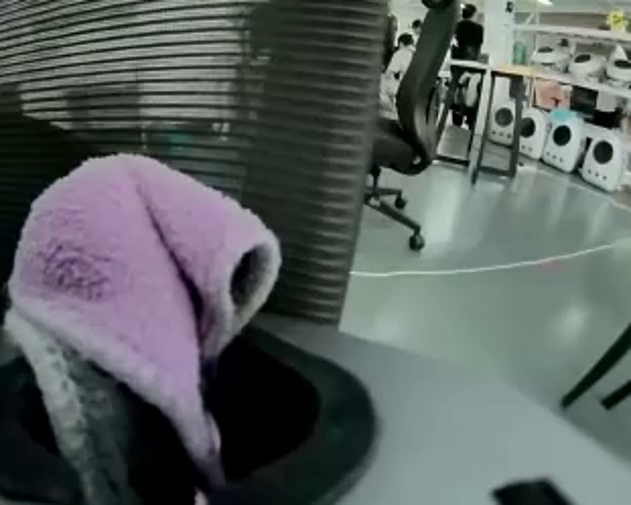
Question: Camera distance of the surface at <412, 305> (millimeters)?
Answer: 1106 mm

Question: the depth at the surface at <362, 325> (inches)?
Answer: 39.4 in

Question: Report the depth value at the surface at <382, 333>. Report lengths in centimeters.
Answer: 98.8 cm

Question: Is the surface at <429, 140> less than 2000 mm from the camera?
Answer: yep

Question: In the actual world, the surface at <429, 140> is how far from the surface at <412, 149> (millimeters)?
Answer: 68 mm

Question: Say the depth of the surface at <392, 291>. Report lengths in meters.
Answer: 1.147 m

